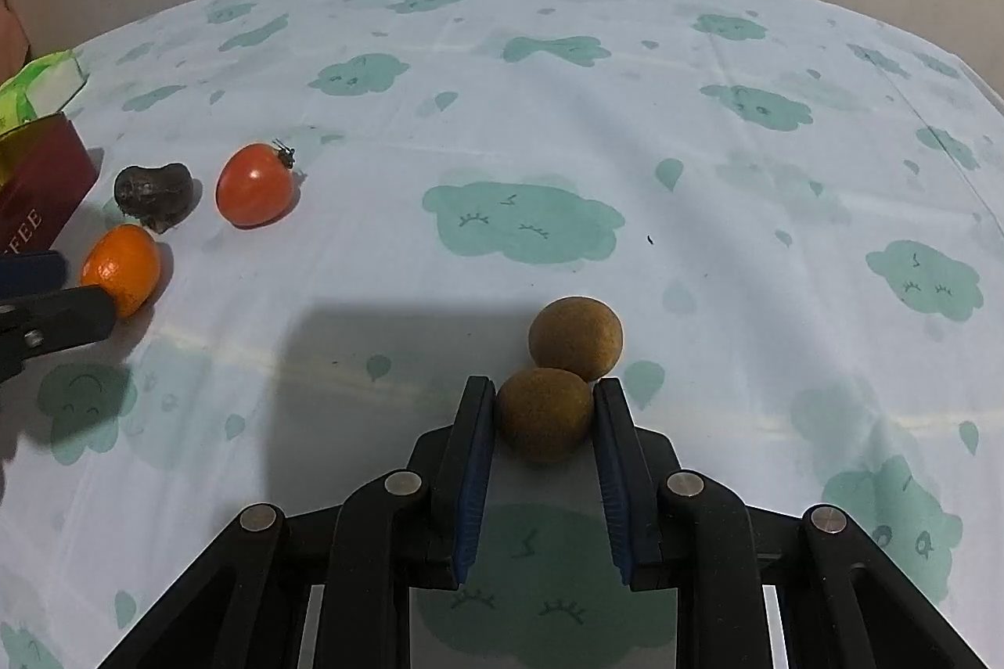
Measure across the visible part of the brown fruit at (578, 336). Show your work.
Actual span ≈ 2.5 cm
Opposite edges: (533, 321), (621, 350)
Span in the image = √((621 − 533)² + (350 − 321)²) = 93 px
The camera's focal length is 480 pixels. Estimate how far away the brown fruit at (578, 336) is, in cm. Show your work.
Distance from the camera = focal length × actual span ÷ span in the image = 480 × 2.5 ÷ 93 = 12.9 cm
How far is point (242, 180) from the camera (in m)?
0.157
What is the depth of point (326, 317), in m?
0.147
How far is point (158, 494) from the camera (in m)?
0.102
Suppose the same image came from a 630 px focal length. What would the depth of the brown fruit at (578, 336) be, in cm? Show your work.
Distance from the camera = focal length × actual span ÷ span in the image = 630 × 2.5 ÷ 93 = 16.9 cm
